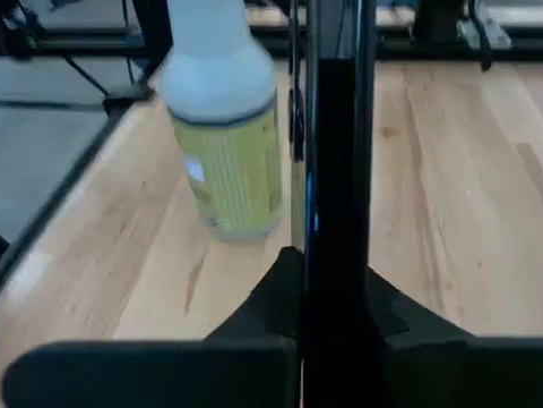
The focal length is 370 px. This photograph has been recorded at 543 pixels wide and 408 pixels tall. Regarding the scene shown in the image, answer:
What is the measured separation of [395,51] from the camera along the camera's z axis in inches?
17.77

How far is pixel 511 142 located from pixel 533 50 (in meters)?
0.177

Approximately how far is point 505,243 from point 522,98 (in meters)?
0.212

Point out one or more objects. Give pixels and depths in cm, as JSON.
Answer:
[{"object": "bottle", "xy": [221, 126], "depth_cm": 20.3}]

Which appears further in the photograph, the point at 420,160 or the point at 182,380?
the point at 420,160

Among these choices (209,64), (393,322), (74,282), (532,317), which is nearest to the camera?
(393,322)

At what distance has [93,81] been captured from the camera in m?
0.477

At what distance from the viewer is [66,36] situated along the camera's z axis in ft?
1.758

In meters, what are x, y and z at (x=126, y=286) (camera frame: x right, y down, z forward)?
(-0.103, 0.058, 0.261)

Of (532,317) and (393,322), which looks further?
(532,317)

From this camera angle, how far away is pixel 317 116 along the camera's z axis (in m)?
0.061

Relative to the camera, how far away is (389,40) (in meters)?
0.462

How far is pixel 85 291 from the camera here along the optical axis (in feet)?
0.853

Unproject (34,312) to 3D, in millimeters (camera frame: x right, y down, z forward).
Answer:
(-161, 74, 252)

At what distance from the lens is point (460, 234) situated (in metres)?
0.271

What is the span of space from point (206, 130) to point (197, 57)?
0.126 ft

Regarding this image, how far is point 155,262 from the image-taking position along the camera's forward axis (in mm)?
274

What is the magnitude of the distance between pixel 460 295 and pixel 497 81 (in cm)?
29.7
